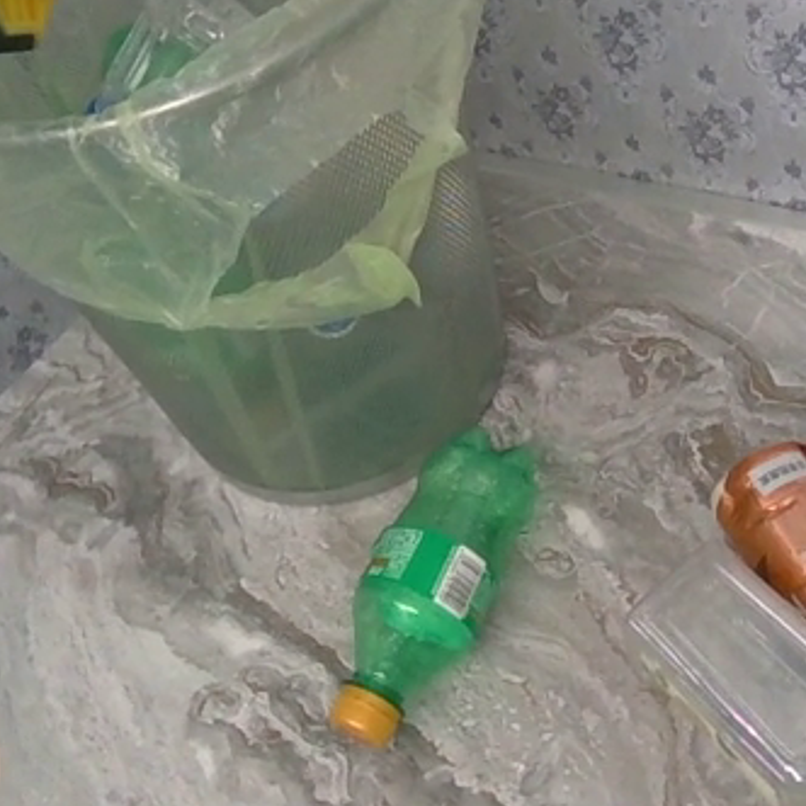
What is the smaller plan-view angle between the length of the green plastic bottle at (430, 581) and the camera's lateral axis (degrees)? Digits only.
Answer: 64
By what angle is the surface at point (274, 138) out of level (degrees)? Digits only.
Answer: 45
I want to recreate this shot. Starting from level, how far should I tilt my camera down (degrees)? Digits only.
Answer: 48
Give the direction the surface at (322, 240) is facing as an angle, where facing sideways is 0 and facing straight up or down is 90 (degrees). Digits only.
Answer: 10
